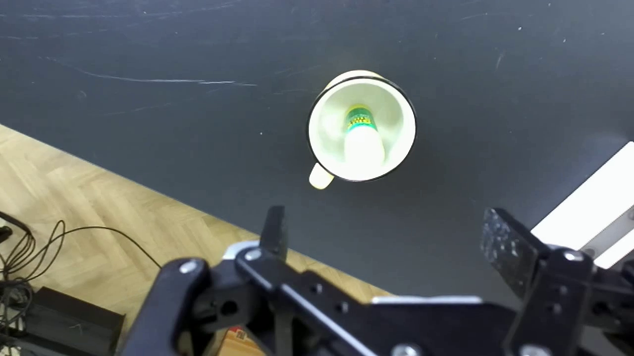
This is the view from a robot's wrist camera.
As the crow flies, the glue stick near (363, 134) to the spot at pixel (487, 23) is 18 cm.
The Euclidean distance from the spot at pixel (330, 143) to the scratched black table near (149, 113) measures 22 cm.
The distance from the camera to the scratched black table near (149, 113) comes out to 41 cm.
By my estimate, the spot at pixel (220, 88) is 39 cm from the camera.
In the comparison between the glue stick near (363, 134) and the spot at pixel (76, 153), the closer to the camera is the glue stick near (363, 134).
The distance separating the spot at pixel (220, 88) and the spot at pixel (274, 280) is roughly 34 cm.
